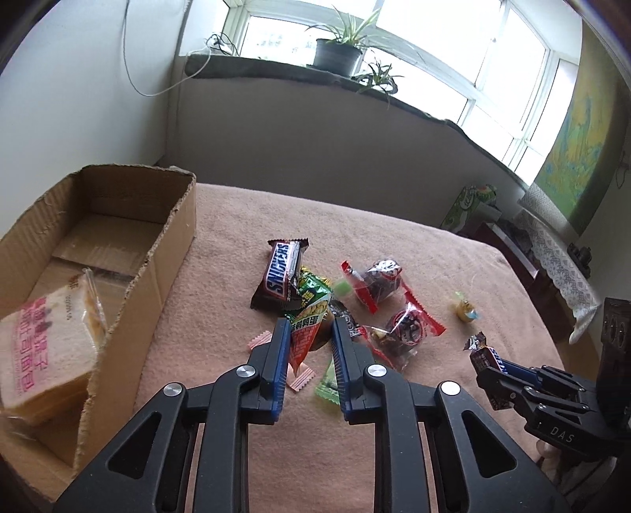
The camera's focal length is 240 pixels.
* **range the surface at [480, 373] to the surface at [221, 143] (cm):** 77.2
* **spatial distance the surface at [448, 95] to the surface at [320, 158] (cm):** 132.6
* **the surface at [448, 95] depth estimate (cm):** 117.8
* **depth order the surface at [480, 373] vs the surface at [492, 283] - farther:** surface at [492, 283]
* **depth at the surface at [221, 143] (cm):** 62.9
